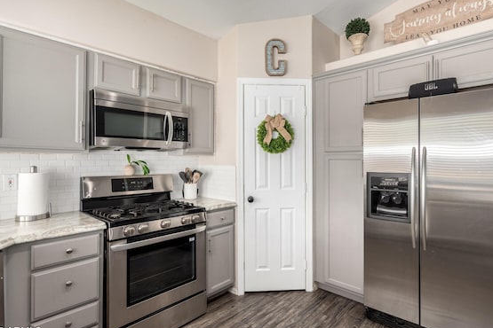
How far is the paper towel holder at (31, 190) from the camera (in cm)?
191.9
